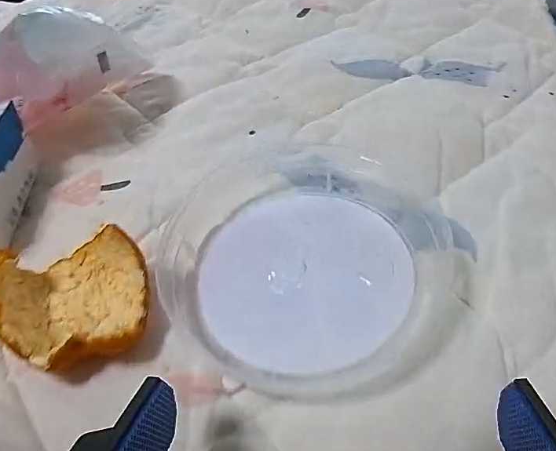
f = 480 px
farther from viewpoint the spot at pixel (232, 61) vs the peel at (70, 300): spot at pixel (232, 61)
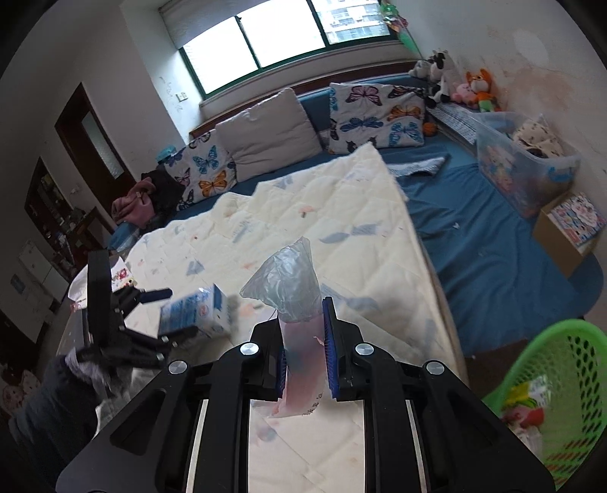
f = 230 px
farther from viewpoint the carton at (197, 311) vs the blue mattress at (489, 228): blue mattress
